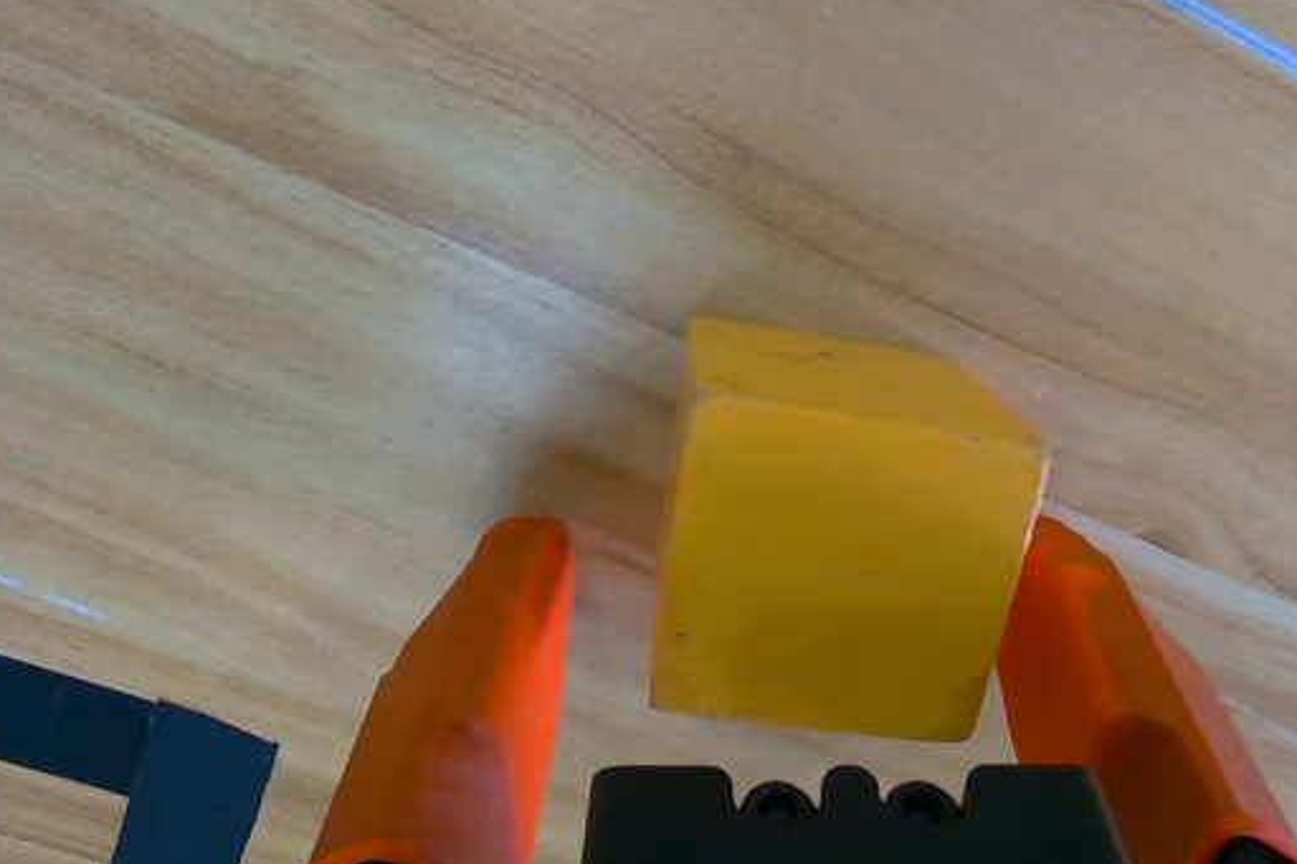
[request] Give your best guess for how wide the yellow cube at pixel (837, 533) is.
Options: 62 mm | 26 mm | 40 mm | 16 mm
[reply] 40 mm
[request] What's the camera depth reading for the yellow cube at pixel (837, 533)?
Options: 384 mm | 109 mm | 166 mm | 253 mm
[reply] 109 mm
